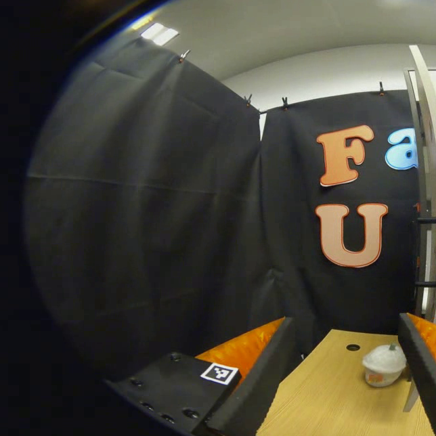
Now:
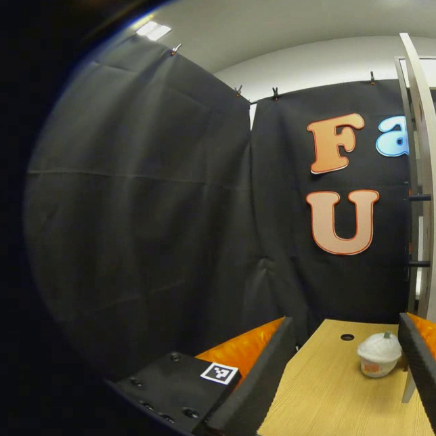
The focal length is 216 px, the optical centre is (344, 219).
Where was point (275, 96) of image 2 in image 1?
[285, 106]
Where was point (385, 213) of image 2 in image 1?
[394, 227]
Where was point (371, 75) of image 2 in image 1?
[380, 86]
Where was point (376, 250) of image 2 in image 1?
[383, 263]
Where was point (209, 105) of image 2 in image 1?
[219, 115]
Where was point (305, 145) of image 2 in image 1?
[315, 157]
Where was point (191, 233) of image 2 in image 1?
[200, 243]
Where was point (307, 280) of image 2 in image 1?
[314, 291]
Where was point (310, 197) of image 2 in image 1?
[319, 209]
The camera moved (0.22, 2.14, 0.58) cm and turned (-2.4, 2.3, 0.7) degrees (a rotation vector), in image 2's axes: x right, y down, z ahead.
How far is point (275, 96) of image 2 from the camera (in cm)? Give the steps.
Same point in image 1: (285, 106)
Lens distortion: too large to triangulate
Estimated depth ≈ 99.5 cm
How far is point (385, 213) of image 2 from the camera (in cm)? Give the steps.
Same point in image 1: (394, 227)
Lens distortion: small
With the camera's turn undone = (394, 227) rotated by (2.4, -2.3, -0.7) degrees = (385, 217)
Parallax in y = 217 − 213 = 4 px, too small to triangulate
Estimated depth ≈ 88.5 cm
